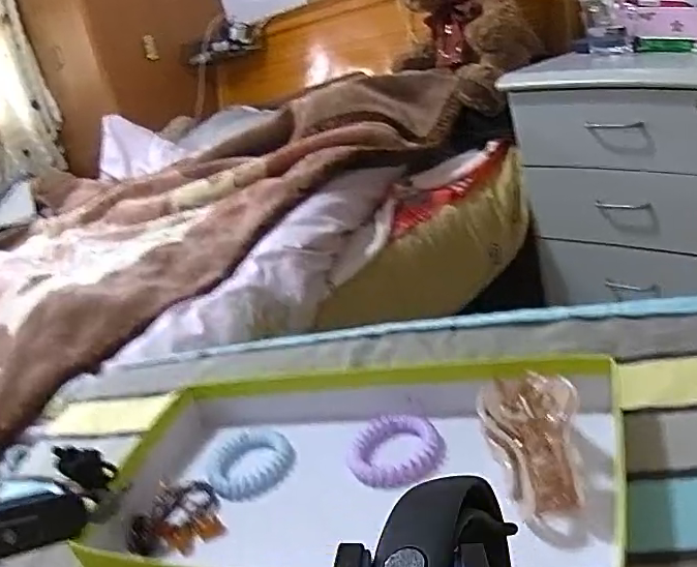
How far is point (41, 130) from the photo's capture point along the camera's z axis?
8.414 ft

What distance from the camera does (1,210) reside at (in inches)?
94.38

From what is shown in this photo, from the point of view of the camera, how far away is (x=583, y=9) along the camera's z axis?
48.67 inches

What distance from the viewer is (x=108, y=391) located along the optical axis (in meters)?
0.53

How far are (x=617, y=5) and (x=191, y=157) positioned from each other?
1096 millimetres

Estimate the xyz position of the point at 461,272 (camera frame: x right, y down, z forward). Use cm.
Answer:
(18.9, -2.0, 106.0)

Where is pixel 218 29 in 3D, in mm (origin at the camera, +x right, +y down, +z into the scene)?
(-472, -928, 2147)

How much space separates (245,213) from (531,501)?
35.12 inches

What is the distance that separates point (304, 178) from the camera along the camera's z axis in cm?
99.6

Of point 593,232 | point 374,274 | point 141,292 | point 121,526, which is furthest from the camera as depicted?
point 593,232

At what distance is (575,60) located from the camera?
1090 mm

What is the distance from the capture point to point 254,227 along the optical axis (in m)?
0.93

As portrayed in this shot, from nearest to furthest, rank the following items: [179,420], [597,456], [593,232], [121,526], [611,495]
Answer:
1. [611,495]
2. [597,456]
3. [121,526]
4. [179,420]
5. [593,232]

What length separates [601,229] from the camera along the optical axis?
103.8cm

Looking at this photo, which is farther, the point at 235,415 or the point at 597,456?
the point at 235,415

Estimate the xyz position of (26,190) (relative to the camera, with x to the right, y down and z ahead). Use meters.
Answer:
(-1.368, -0.445, 2.466)

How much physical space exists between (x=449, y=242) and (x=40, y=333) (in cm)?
65.2

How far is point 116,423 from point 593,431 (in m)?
0.35

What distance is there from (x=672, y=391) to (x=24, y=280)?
45.45 inches

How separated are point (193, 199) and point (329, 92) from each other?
14.09 inches

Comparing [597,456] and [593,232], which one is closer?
[597,456]

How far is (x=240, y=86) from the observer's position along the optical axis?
2248mm

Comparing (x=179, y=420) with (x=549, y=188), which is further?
(x=549, y=188)
